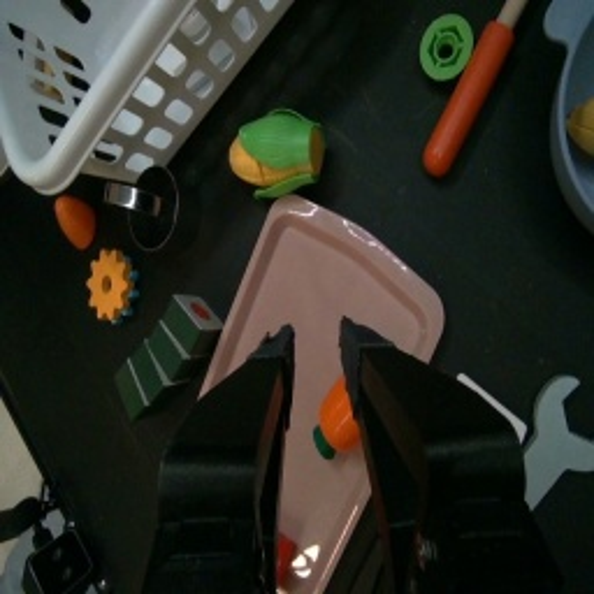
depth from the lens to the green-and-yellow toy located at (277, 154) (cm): 27.7
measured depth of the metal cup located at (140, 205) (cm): 29.7
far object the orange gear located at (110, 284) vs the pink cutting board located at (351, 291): orange gear
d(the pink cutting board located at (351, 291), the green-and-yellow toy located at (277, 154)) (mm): 98
